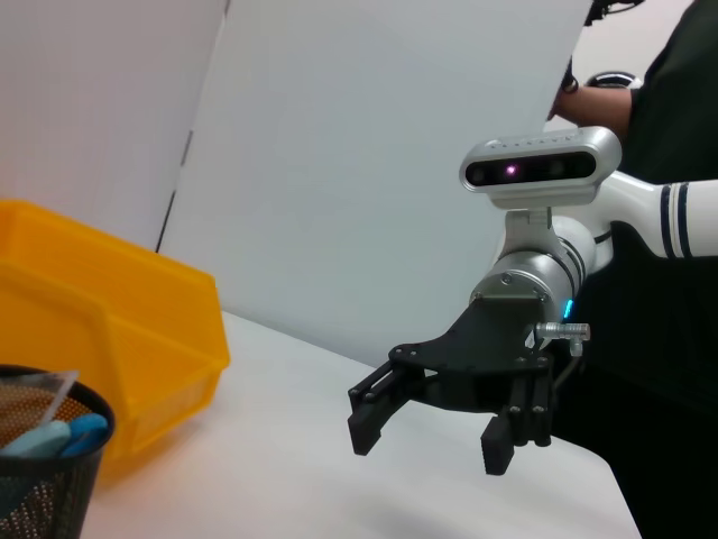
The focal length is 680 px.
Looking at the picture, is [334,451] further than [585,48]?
No

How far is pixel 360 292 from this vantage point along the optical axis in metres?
0.863

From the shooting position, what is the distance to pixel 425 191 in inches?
32.64

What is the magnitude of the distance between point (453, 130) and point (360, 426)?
0.515 meters

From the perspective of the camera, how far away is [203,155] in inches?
33.29

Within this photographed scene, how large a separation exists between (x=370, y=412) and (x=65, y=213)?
1.362ft

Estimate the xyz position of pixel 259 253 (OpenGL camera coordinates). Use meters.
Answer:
(-0.117, 0.025, -0.866)

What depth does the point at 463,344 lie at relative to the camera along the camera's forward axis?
0.403m

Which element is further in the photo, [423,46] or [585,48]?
[585,48]

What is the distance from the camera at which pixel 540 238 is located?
47.2cm

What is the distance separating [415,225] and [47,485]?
2.017 ft

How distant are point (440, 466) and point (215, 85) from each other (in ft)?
1.672

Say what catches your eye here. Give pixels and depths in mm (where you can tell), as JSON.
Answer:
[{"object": "pen holder", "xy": [45, 484], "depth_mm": 274}, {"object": "trash can", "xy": [112, 326]}]

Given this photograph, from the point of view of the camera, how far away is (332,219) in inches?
33.34

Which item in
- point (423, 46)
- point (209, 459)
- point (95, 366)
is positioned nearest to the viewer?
point (95, 366)

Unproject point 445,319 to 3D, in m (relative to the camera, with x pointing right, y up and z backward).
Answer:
(0.119, -0.059, -0.858)

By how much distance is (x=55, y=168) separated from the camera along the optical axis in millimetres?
611

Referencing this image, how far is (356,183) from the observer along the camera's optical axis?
2.738ft
